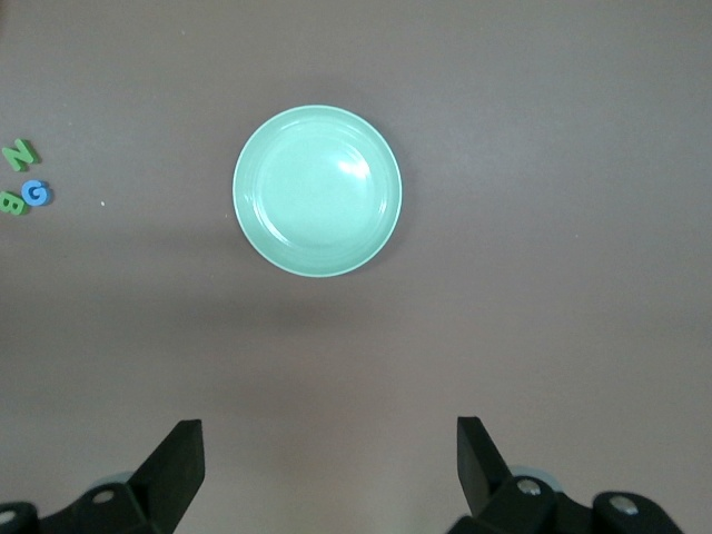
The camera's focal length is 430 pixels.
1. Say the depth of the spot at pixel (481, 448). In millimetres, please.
Relative to the camera, the spot at pixel (481, 448) sits at a depth of 123 millimeters.
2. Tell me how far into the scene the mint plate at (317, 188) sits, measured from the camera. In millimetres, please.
The scene depth at the mint plate at (317, 188) is 522 millimeters.
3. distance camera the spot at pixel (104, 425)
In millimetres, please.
Judging by eye, the spot at pixel (104, 425) is 602 millimeters from the camera.
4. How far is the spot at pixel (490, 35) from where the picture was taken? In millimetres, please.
The spot at pixel (490, 35) lies at roughly 484 millimeters from the camera.
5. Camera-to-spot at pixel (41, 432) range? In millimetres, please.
The depth of the spot at pixel (41, 432) is 608 millimeters.
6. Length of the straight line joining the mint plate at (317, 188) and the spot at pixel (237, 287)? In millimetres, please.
The distance from the mint plate at (317, 188) to the spot at pixel (237, 287) is 164 millimeters.
